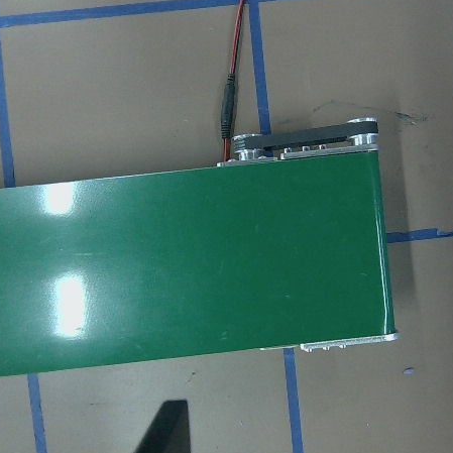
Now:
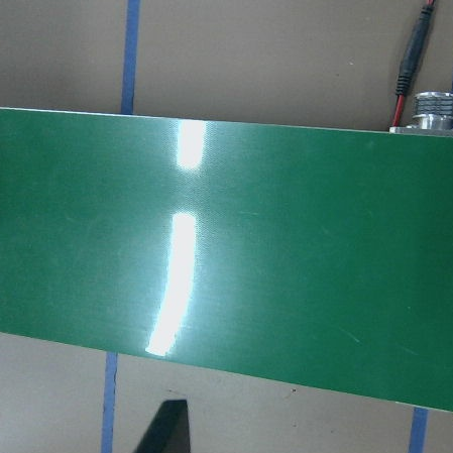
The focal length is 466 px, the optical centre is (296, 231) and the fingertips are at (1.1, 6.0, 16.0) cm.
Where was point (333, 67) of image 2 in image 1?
[172, 124]
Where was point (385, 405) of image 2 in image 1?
[262, 361]
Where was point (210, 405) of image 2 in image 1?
[128, 405]
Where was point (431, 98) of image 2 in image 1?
[242, 138]
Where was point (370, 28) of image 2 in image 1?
[194, 94]
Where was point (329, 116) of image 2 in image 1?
[176, 161]
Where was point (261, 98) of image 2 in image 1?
[121, 155]
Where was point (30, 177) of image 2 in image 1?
out of view
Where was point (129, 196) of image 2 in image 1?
[15, 250]
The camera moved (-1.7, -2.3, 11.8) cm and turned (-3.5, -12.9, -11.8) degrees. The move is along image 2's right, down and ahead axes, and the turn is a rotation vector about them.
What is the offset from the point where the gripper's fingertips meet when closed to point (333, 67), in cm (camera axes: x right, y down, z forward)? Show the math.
In image 1: (172, 124)
Lens distortion: small
Without the rotation = (172, 124) rotated by (3.5, 12.9, 11.8) degrees = (305, 85)
Parallax in x = 305 − 333 = -28 px
Pixels from centre = 305 − 296 = 9 px
Depth = (focal length × move right − pixels from centre × move ahead) / parallax = (466 × (-1.7) − 9 × 11.8) / (-28) = (-792.2 − 106.2) / (-28) = -898.4 / (-28) = 32.1 cm
Right of the camera = (x − centre x) × depth / focal length = (333 − 296) × 32.1 / 466 = 2.5 cm
Down from the camera = (y − centre y) × depth / focal length = (67 − 231) × 32.1 / 466 = -11.3 cm
From the fingertips = (right, down, depth) − fingertips = (2.5, -11.3, 32.1) − (1.1, 6.0, 16.0) = (1.4, -17.3, 16.1) cm
If I closed now, would that point be between the fingertips? no
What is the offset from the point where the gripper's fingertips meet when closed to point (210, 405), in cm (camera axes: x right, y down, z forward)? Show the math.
In image 1: (128, 405)
Lens distortion: small
Without the rotation = (128, 405) rotated by (3.5, 12.9, 11.8) degrees = (214, 340)
Parallax in y = 340 − 405 = -65 px
Pixels from centre = 340 − 231 = 109 px
Depth = (focal length × move down − pixels from centre × move ahead) / parallax = (466 × (-2.3) − 109 × 11.8) / (-65) = (-1071.8 − 1286.2) / (-65) = -2358 / (-65) = 36.3 cm
Right of the camera = (x − centre x) × depth / focal length = (210 − 296) × 36.3 / 466 = -6.7 cm
Down from the camera = (y − centre y) × depth / focal length = (405 − 231) × 36.3 / 466 = 13.6 cm
From the fingertips = (right, down, depth) − fingertips = (-6.7, 13.6, 36.3) − (1.1, 6.0, 16.0) = (-7.8, 7.6, 20.3) cm
If I closed now, would that point be between the fingertips? no
